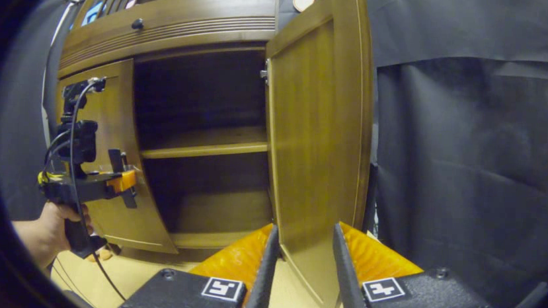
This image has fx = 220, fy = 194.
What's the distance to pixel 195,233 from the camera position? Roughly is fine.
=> Approx. 54 centimetres
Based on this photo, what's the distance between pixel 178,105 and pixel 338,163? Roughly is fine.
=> Approx. 63 centimetres
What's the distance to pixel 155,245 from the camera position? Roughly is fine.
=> Approx. 46 centimetres
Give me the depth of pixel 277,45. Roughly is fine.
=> Approx. 29 centimetres
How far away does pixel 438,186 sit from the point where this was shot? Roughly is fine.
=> Approx. 59 centimetres
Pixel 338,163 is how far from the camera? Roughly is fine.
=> Approx. 16 centimetres
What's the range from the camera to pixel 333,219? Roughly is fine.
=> Approx. 19 centimetres
